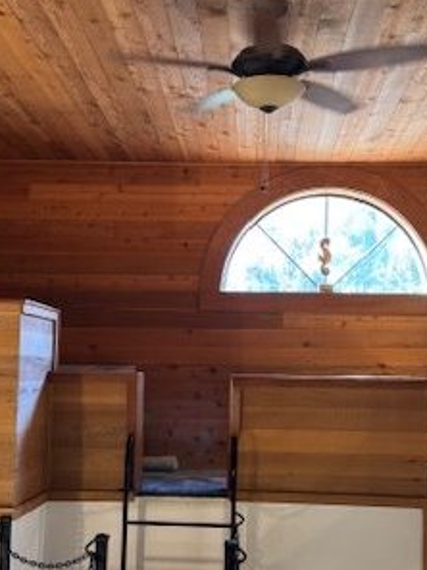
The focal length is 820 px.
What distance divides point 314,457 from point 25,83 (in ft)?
8.70

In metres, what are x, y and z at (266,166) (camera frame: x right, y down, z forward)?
(0.41, -0.89, 6.31)

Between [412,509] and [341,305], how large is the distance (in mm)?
2054

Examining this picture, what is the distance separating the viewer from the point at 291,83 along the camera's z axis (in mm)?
3738

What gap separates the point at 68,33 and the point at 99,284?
2.72m

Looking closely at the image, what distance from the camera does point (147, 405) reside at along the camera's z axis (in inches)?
249

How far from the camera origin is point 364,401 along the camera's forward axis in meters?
4.63

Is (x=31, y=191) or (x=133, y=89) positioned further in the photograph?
(x=31, y=191)

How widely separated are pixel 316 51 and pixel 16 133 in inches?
98.3

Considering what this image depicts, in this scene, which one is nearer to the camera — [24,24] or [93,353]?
[24,24]

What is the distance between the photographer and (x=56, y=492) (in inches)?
190

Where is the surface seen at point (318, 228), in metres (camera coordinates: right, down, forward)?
(0.82, -0.44, 6.44)

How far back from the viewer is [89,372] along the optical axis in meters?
4.87

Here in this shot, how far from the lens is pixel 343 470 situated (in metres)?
4.62

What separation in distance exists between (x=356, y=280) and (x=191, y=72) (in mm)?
2601

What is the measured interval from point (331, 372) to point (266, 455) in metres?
1.68

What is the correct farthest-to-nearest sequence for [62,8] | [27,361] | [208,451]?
[208,451], [27,361], [62,8]

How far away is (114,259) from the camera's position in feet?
20.8

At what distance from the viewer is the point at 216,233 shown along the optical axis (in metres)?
6.32

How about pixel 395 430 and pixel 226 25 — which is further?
pixel 395 430

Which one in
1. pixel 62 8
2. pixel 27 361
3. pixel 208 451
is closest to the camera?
pixel 62 8

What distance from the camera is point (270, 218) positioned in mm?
6437

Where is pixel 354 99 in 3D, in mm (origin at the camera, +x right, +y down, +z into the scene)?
(806, -1049, 4725)
